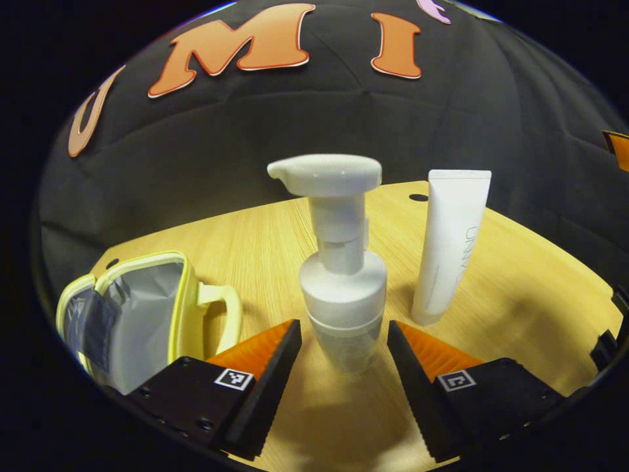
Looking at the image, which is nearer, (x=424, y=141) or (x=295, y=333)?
(x=295, y=333)

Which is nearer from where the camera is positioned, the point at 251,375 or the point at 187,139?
the point at 251,375

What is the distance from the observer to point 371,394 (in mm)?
128

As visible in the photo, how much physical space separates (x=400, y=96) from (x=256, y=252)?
0.552 metres

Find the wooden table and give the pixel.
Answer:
(529, 288)

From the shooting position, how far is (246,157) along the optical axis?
17.05 inches

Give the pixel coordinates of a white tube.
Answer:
(451, 246)

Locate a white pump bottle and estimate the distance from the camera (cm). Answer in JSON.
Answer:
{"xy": [341, 275], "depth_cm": 9.6}

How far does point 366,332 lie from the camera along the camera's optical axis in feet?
0.342

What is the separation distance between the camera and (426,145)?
51.9cm

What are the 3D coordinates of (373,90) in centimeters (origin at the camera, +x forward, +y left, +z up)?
(38.5, -12.8, 41.1)

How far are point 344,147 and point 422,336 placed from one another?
490 millimetres

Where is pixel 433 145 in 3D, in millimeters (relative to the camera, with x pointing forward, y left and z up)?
(520, -359, 330)

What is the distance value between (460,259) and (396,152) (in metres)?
0.496

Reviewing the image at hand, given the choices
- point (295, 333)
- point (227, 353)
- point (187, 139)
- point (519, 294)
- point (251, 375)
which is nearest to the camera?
point (251, 375)

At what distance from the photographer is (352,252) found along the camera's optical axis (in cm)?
8.9

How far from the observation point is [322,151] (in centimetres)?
46.9

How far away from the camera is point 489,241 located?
0.286 meters

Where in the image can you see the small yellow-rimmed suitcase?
[136, 314]

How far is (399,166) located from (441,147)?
7.34 inches

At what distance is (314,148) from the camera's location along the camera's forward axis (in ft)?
1.503
